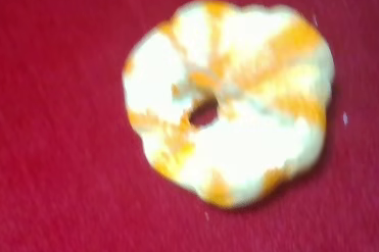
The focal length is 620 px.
[request] Tell me the width of the bread roll near x=229, y=100 in the real world. (Unit: inches)
[reply] approximately 4.1 inches
[request] Need depth of the bread roll near x=229, y=100 from the camera. (Unit: inches)
[reply] approximately 12.6 inches
